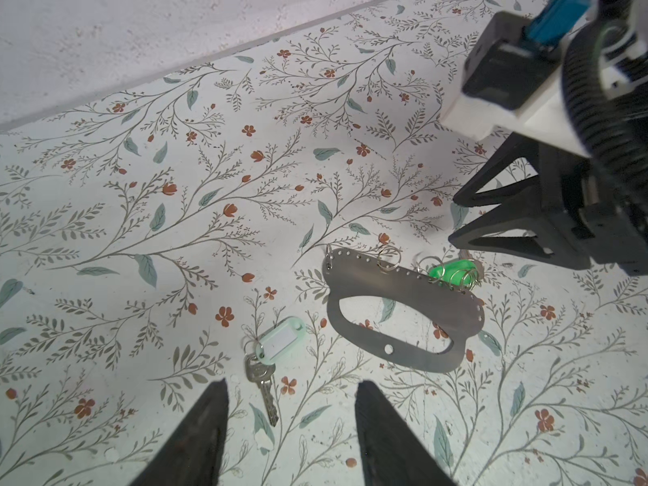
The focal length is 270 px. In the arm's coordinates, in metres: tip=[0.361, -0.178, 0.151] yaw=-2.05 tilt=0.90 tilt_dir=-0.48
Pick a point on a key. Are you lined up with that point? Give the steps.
Key: at (259, 371)
Going straight down, the gripper lands at: (290, 385)
Offset right in the picture ≈ -0.026 m
Offset up in the picture ≈ 0.010 m
Picture right, in the arm's axes = (cos(yaw), sin(yaw)) = (cos(-2.05), sin(-2.05)) = (-0.461, -0.887)
Picture up, in the arm's axes = (-sin(yaw), cos(yaw)) = (0.887, -0.461)
Move = offset right × picture right + offset up × picture up = -0.026 × (-0.461, -0.887) + 0.010 × (0.887, -0.461) = (0.021, 0.018) m
New position = tip + move = (0.361, -0.178) + (0.021, 0.018) = (0.382, -0.160) m
Length of the move = √(0.021² + 0.018²) = 0.028 m
Lined up (within 0.02 m)? 0.028 ≥ 0.02, so no
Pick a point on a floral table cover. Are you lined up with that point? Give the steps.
Floral table cover: at (129, 230)
Going straight down, the gripper lands at: (290, 385)
Offset right in the picture ≈ -0.165 m
Offset up in the picture ≈ 0.138 m
Picture right, in the arm's axes = (cos(yaw), sin(yaw)) = (cos(-2.05), sin(-2.05)) = (-0.461, -0.887)
Picture up, in the arm's axes = (-sin(yaw), cos(yaw)) = (0.887, -0.461)
Move = offset right × picture right + offset up × picture up = -0.165 × (-0.461, -0.887) + 0.138 × (0.887, -0.461) = (0.198, 0.083) m
New position = tip + move = (0.361, -0.178) + (0.198, 0.083) = (0.559, -0.095) m
Length of the move = √(0.198² + 0.083²) = 0.215 m
Lined up (within 0.02 m)? 0.215 ≥ 0.02, so no
